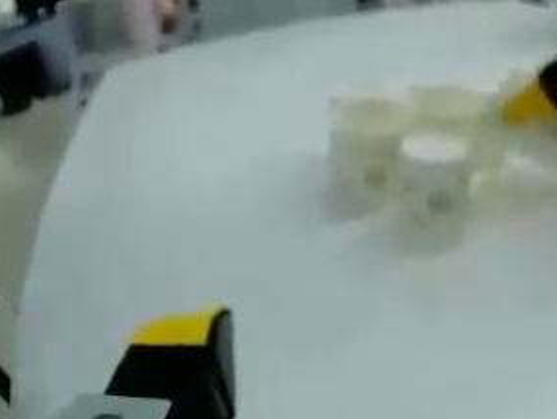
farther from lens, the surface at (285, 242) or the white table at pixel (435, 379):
The surface at (285, 242).
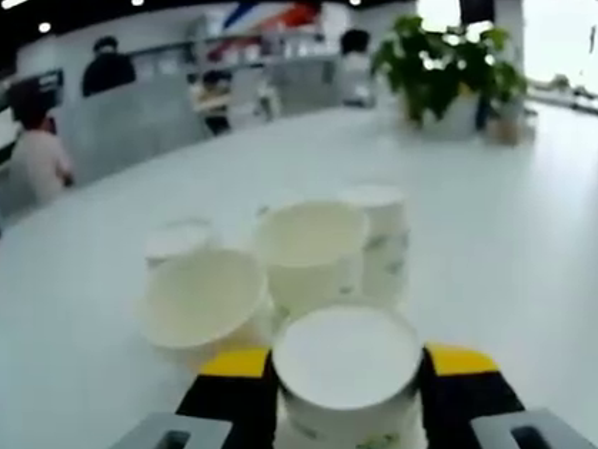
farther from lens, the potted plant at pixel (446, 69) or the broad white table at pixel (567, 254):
The potted plant.
